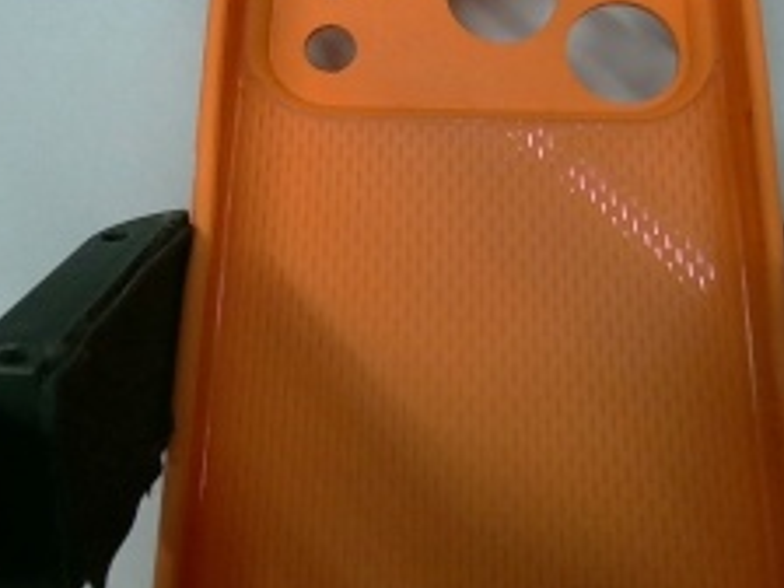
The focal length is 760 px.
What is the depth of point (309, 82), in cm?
9.7
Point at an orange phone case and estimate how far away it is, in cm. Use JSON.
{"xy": [491, 404], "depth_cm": 8.6}
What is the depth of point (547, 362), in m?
0.087
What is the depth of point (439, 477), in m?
0.084
